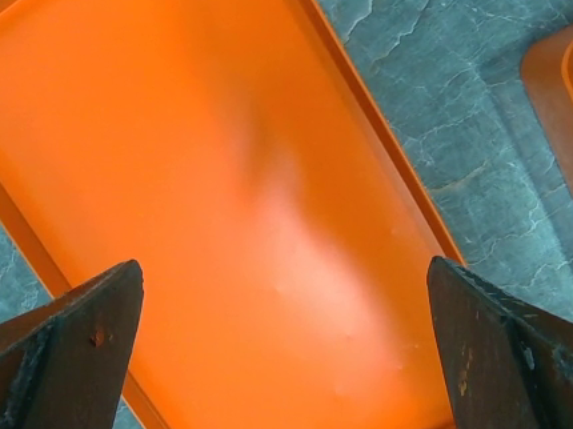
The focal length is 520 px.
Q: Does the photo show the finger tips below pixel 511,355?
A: no
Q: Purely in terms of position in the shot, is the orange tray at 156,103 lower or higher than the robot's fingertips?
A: higher
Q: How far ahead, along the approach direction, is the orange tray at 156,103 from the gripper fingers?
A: roughly 5.2 inches
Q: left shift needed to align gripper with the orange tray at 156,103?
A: yes
